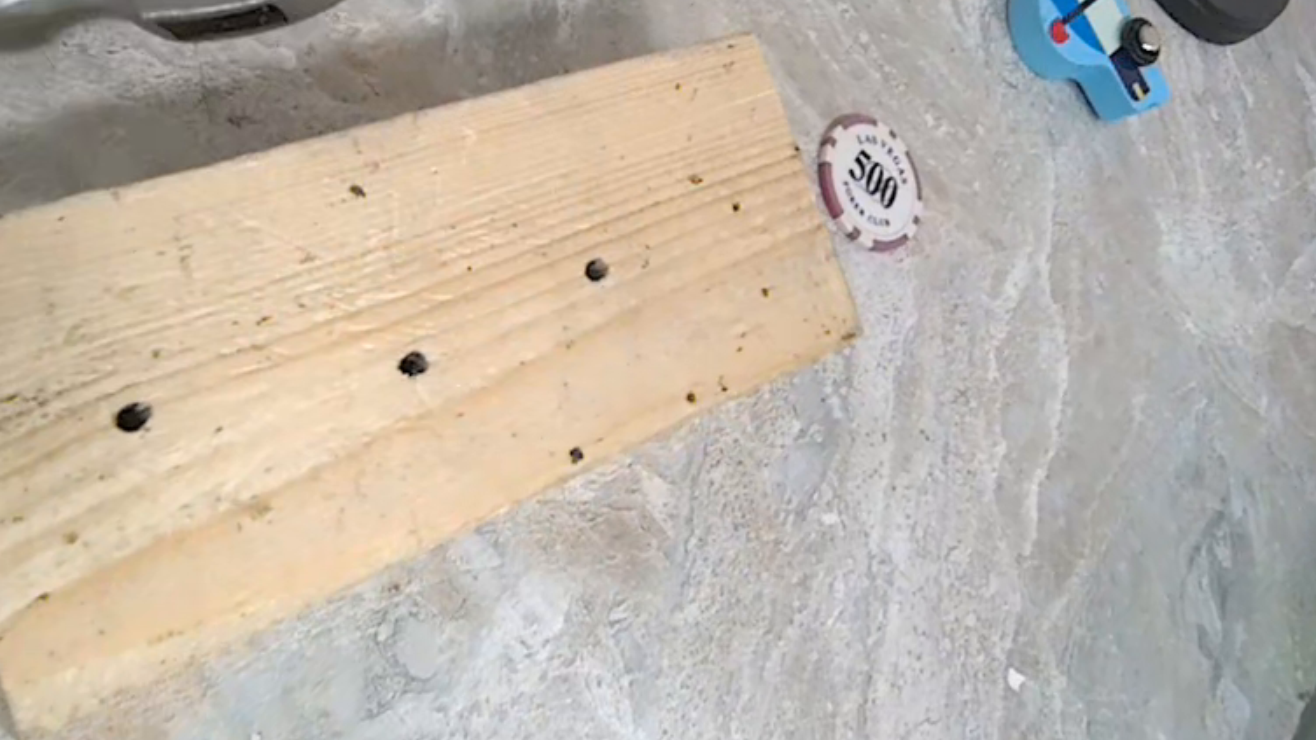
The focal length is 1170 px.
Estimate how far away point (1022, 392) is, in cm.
37.0
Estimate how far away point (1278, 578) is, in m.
0.419
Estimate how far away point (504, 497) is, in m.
0.229
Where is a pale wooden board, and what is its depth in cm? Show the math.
Position in the image: (235, 293)
Edges: (300, 144), (446, 538)
Size in the image = sqrt((446 - 300)^2 + (538 - 144)^2) = 420 px
True size ≈ 7.5 cm
Depth = focal length * true size / size in the image = 1170 * 7.5 / 420 = 20.9 cm
